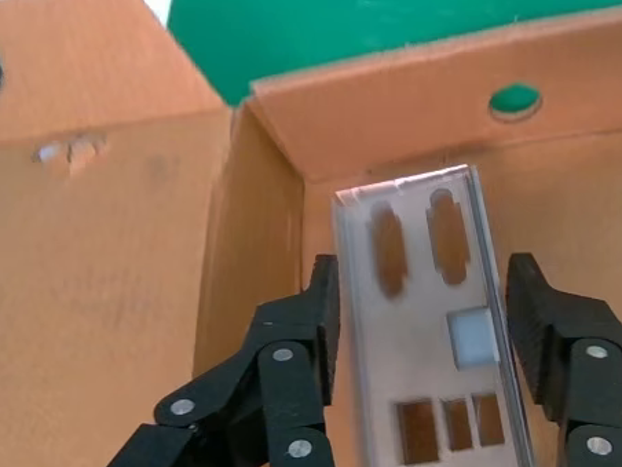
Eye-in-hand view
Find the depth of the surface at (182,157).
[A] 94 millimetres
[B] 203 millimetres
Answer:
B
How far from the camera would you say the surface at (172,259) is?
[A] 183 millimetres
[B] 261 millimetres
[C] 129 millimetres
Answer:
A
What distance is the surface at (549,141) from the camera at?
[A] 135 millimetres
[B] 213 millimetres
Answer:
B
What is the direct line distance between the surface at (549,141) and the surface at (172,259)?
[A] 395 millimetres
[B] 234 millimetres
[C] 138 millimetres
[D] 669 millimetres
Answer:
C
